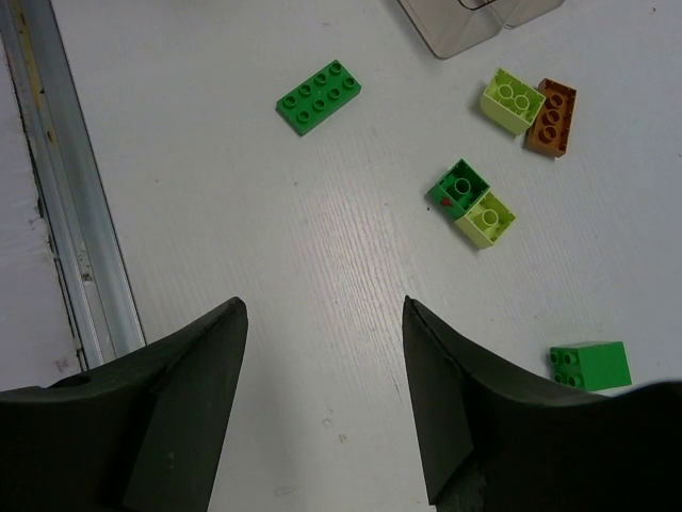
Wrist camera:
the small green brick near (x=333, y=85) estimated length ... 6.3 centimeters
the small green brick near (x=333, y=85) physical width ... 3.2 centimeters
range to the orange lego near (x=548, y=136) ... 35.8 centimeters
